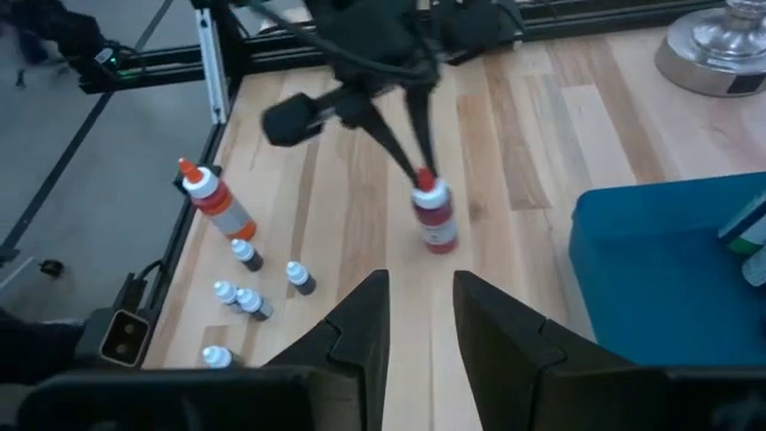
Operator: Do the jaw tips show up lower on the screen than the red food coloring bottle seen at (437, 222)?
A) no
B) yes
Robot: B
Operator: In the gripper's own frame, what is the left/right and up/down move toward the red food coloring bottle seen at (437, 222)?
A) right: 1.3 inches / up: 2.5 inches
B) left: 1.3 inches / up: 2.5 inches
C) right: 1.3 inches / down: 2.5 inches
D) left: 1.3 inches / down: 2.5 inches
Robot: C
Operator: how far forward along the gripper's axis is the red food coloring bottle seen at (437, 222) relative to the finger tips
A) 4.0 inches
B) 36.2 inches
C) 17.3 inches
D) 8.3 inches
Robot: D
